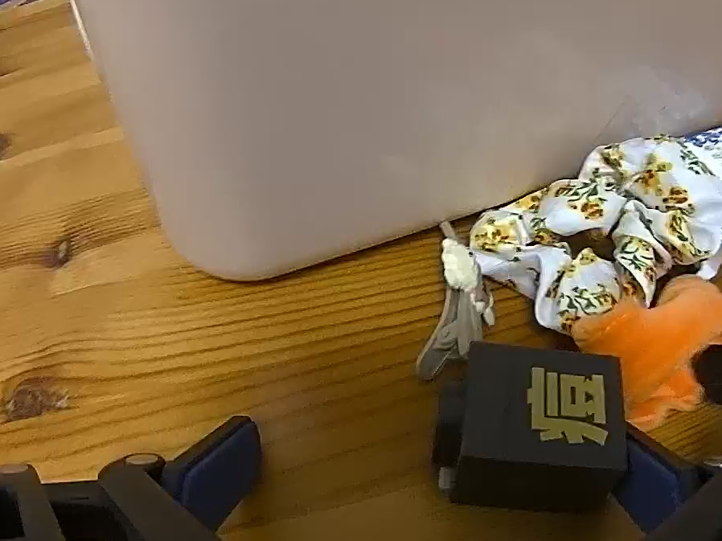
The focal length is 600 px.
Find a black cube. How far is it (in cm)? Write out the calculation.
Pixel: (531, 432)
Opposite edges: (439, 419), (625, 437)
Size in pixels = √((625 − 439)² + (437 − 419)²) = 187 px
Physical size ≈ 4.2 cm
Distance = focal length × physical size ÷ size in pixels = 600 × 4.2 ÷ 187 = 13.5 cm
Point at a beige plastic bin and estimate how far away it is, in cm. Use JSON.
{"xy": [352, 32], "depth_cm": 12.3}
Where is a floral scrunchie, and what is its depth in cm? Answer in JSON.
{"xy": [647, 195], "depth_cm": 17.6}
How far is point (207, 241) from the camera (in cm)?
16.5
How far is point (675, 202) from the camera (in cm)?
17.2
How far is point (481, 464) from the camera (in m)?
0.12
